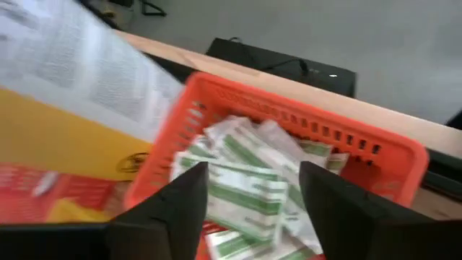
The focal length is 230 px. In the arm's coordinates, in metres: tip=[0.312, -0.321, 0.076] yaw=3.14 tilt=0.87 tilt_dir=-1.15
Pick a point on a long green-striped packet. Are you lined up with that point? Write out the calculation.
Long green-striped packet: pixel (247, 192)
Going straight down, the gripper lands at: (279, 182)
Offset right in the picture ~ -0.020 m
Offset up in the picture ~ -0.005 m
Picture right, in the arm's axes = (cos(yaw), sin(yaw)) = (cos(3.14), sin(3.14)) = (-1.000, 0.002)
Picture up, in the arm's axes = (-sin(yaw), cos(yaw)) = (-0.002, -1.000)
Move = offset right * picture right + offset up * picture up = -0.020 * (-1.000, 0.002) + (-0.005) * (-0.002, -1.000) = (0.020, 0.005) m
Goal = tip + move = (0.312, -0.321) + (0.020, 0.005) = (0.332, -0.316) m
Distance to move = sqrt(0.020**2 + 0.005**2) = 0.021 m
Lined up (within 0.02 m)? 0.021 >= 0.02, so no
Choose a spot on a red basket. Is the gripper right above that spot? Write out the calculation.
Red basket: pixel (385, 167)
Going straight down, the gripper lands at: (279, 182)
Offset right in the picture ~ 0.058 m
Offset up in the picture ~ 0.007 m
Picture right, in the arm's axes = (cos(yaw), sin(yaw)) = (cos(3.14), sin(3.14)) = (-1.000, 0.002)
Picture up, in the arm's axes = (-sin(yaw), cos(yaw)) = (-0.002, -1.000)
Move = offset right * picture right + offset up * picture up = 0.058 * (-1.000, 0.002) + 0.007 * (-0.002, -1.000) = (-0.058, -0.007) m
Goal = tip + move = (0.312, -0.321) + (-0.058, -0.007) = (0.254, -0.328) m
Distance to move = sqrt((-0.058)**2 + (-0.007)**2) = 0.058 m
Lined up (within 0.02 m)? 0.058 >= 0.02, so no
